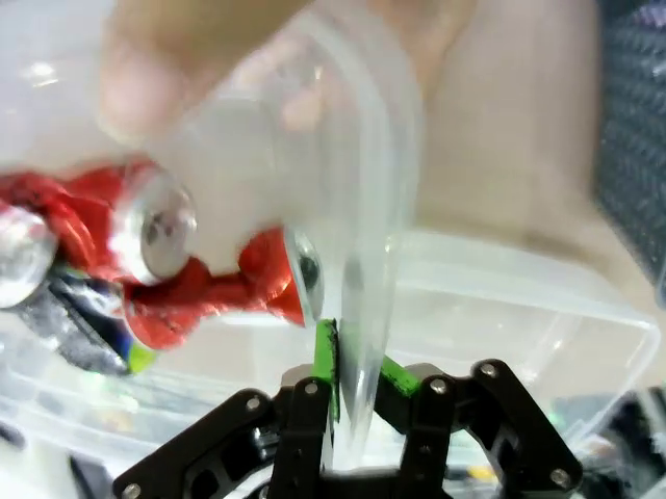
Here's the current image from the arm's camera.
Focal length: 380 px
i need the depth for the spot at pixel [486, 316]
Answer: 0.335 meters
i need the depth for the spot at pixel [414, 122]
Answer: 0.252 meters
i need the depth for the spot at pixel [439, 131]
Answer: 0.259 meters
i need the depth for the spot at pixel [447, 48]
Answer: 0.225 meters
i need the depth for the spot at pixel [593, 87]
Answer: 0.222 meters
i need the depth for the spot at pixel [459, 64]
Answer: 0.232 meters
